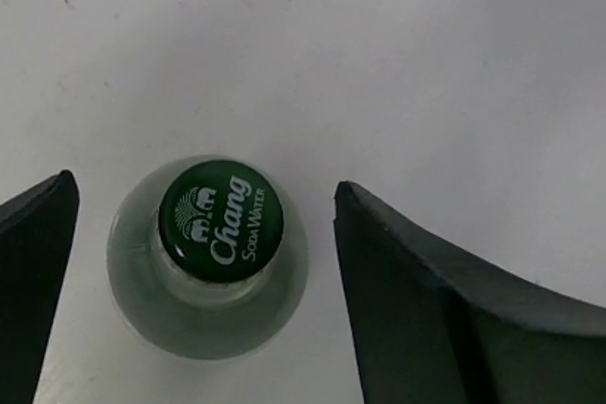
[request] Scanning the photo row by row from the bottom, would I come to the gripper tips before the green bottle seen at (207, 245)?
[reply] No
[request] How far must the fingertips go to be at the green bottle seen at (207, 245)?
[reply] About 3.2 cm
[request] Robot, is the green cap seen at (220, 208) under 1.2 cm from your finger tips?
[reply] No
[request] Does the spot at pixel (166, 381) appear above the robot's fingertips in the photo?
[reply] No
